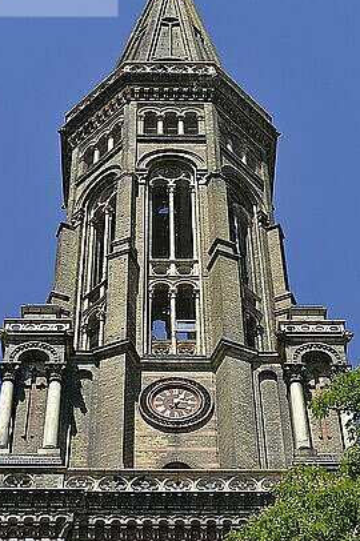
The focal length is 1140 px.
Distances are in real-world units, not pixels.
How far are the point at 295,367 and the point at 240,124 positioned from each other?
18.0m

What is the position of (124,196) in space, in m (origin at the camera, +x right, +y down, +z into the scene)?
(-2.16, -2.89, 44.89)

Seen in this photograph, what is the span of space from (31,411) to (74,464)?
218 cm

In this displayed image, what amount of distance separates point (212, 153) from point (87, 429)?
624 inches

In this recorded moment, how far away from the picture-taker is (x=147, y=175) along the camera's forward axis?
46.4 meters

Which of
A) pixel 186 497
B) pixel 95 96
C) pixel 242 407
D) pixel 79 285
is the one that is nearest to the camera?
pixel 186 497

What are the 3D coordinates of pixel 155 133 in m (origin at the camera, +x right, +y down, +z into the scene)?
(-1.04, -5.78, 48.70)

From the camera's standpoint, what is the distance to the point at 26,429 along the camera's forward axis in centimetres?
3435

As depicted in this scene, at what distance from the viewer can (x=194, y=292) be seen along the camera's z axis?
1654 inches

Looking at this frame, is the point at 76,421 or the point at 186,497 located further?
the point at 76,421

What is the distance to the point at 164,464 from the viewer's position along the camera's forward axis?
34411 millimetres

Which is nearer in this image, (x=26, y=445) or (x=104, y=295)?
(x=26, y=445)

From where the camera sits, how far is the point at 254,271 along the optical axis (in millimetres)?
44216

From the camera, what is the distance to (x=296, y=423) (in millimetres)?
35009

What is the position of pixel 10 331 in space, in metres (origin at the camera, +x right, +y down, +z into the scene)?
(-5.55, 1.98, 37.34)

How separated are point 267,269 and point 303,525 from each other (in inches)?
1029

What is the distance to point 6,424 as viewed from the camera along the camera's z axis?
34136 mm

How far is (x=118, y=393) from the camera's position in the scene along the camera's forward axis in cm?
3600

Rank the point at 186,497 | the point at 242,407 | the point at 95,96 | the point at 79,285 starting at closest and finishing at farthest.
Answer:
1. the point at 186,497
2. the point at 242,407
3. the point at 79,285
4. the point at 95,96

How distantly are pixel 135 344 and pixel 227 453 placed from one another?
20.1 ft

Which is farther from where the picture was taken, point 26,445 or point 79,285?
point 79,285

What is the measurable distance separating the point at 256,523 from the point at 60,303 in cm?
2246

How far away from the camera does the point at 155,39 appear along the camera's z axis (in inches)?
2264
